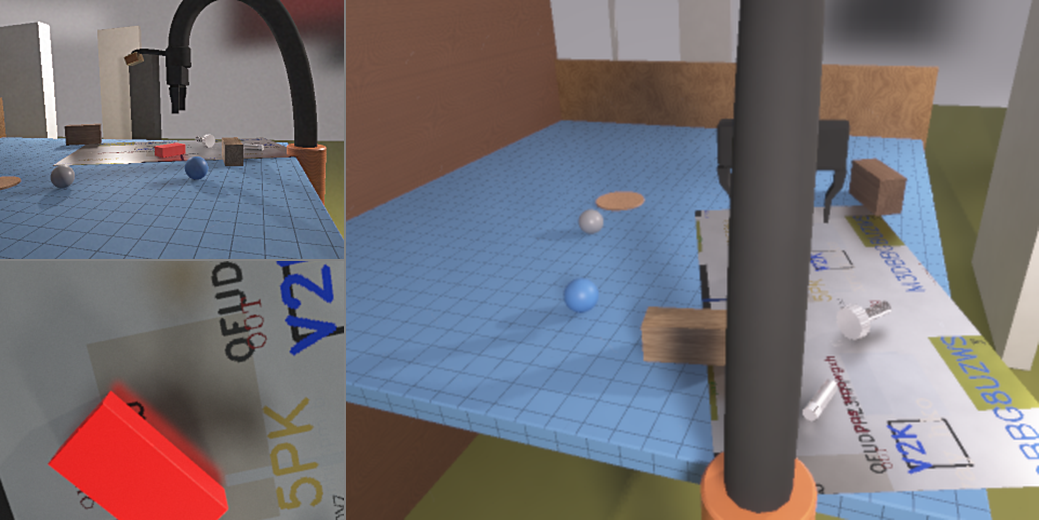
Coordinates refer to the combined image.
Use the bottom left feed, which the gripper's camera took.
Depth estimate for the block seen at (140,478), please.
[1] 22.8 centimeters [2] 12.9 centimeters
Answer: 1
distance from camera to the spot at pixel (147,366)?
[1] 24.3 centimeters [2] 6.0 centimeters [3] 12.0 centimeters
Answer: 1
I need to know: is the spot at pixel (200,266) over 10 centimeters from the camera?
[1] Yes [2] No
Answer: 1
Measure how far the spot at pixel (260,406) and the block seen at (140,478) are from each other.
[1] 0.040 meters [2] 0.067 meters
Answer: 2
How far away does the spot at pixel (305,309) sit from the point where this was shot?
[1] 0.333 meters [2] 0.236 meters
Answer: 2
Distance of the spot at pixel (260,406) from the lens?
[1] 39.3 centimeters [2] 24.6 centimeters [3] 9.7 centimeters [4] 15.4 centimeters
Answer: 2
